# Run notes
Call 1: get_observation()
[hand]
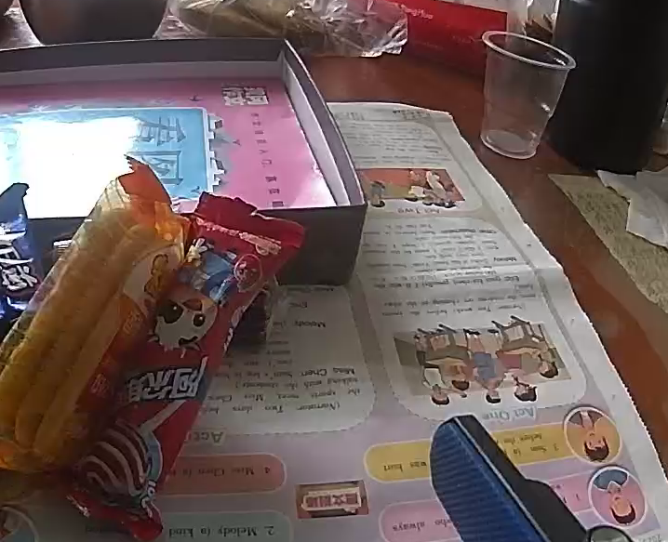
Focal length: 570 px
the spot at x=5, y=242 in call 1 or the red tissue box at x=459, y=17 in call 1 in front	The spot at x=5, y=242 in call 1.
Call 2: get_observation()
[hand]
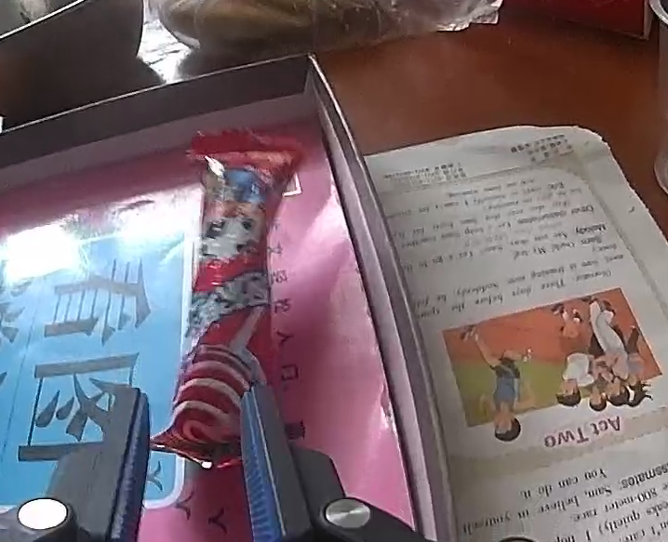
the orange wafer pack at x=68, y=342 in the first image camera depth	137 millimeters.
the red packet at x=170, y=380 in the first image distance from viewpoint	157 millimeters.
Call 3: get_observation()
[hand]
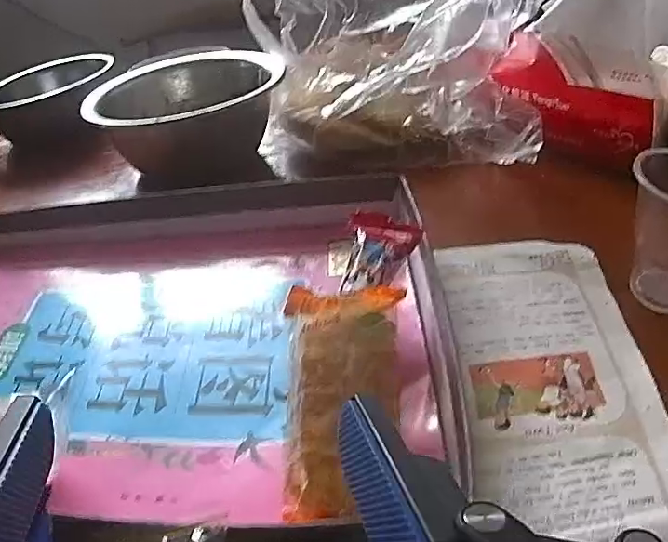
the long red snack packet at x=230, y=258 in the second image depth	151 millimeters.
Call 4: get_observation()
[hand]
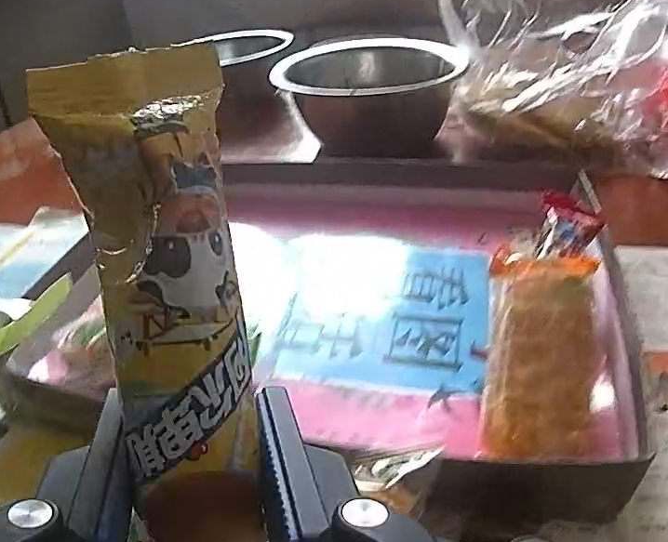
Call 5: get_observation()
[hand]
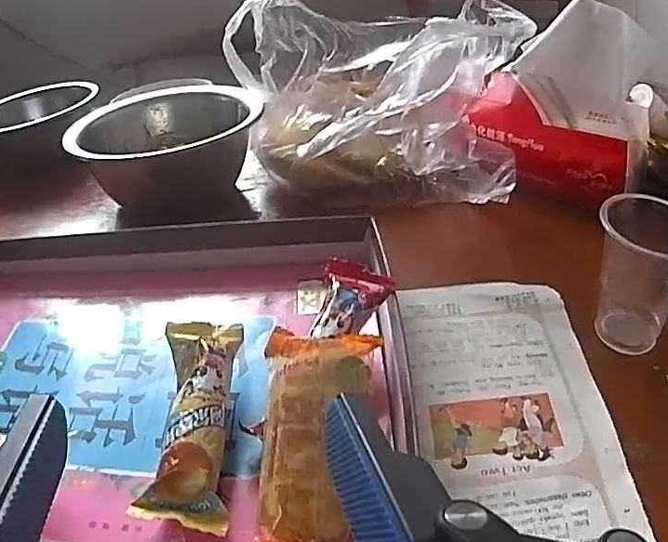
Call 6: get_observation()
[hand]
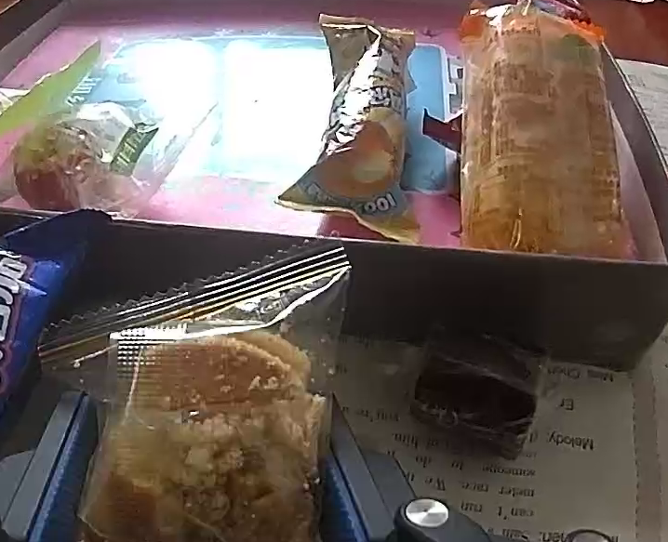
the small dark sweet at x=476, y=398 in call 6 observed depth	118 millimeters.
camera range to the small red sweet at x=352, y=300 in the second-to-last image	276 millimeters.
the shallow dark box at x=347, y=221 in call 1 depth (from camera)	231 millimeters.
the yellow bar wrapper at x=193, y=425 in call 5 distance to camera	226 millimeters.
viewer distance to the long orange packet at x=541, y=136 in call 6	142 millimeters.
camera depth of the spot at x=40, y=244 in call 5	358 millimeters.
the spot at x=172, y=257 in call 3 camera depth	342 millimeters.
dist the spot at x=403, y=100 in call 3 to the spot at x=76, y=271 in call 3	258 millimeters.
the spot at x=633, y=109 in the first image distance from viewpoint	355 millimeters.
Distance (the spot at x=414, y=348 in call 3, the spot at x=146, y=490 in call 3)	137 millimeters.
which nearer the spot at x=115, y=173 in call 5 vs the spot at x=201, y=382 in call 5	The spot at x=201, y=382 in call 5.
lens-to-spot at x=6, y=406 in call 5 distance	264 millimeters.
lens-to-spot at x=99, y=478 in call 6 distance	90 millimeters.
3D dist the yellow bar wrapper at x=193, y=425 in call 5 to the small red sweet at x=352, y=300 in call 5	96 millimeters.
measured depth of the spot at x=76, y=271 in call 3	336 millimeters.
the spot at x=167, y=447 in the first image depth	154 millimeters.
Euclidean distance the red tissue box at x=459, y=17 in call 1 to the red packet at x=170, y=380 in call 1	447 millimeters.
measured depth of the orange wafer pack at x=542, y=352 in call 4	210 millimeters.
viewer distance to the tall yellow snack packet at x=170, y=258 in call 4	91 millimeters.
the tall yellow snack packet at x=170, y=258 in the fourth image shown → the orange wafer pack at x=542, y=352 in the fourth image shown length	164 millimeters.
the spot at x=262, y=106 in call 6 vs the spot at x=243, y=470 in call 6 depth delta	130 millimeters.
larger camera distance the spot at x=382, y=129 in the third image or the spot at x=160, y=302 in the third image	The spot at x=382, y=129 in the third image.
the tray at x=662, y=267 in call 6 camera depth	117 millimeters.
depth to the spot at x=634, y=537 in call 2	123 millimeters.
